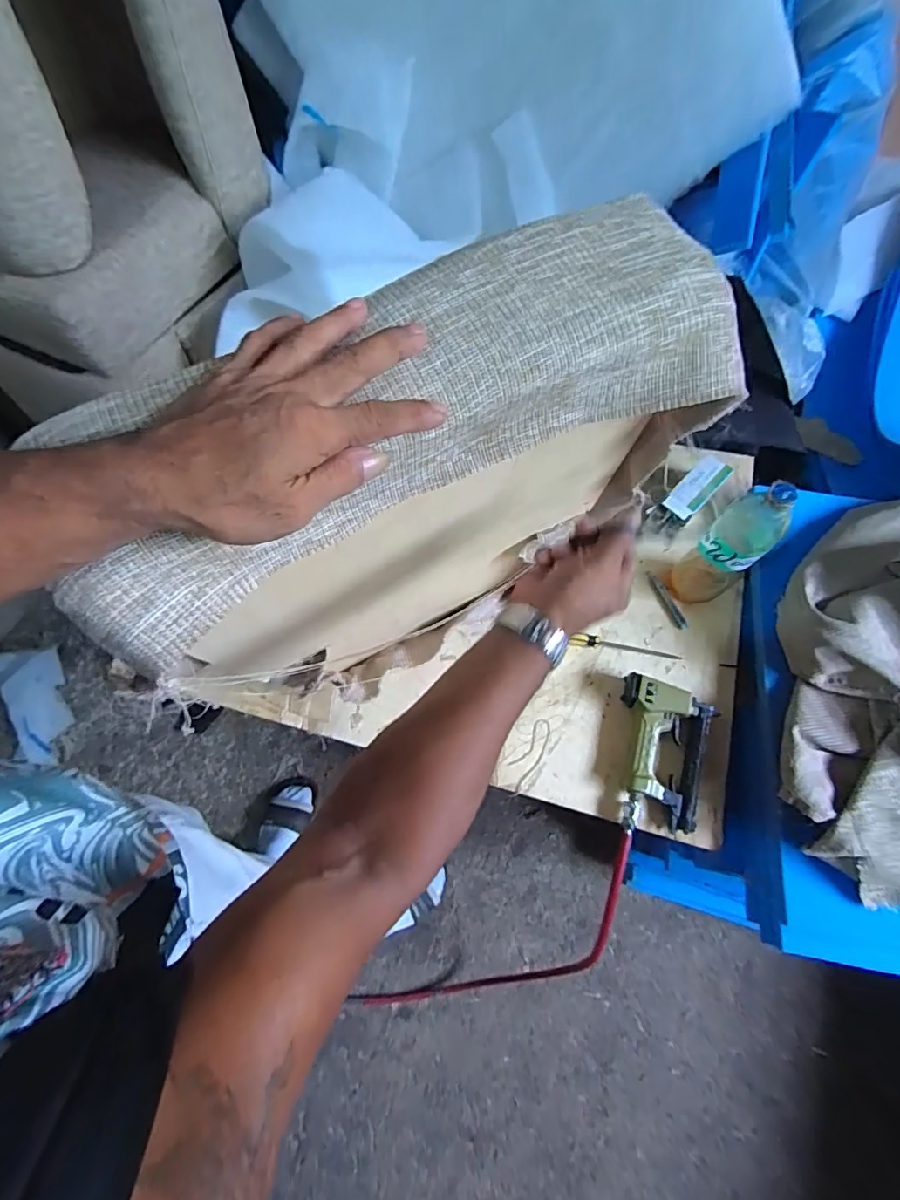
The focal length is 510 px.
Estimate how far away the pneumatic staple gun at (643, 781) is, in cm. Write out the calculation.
Edges: (660, 681), (631, 828)
Physical span: about 22.1 cm
Apparent span = sqrt((660 - 631)^2 + (828 - 681)^2) = 150 px
Distance from the camera = focal length * physical span / apparent span = 510 * 22.1 / 150 = 75.1 cm
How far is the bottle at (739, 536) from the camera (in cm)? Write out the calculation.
Edges: (677, 601), (792, 485)
Physical span: about 23.3 cm
Apparent span = sqrt((792 - 677)^2 + (601 - 485)^2) = 163 px
Distance from the camera = focal length * physical span / apparent span = 510 * 23.3 / 163 = 72.9 cm
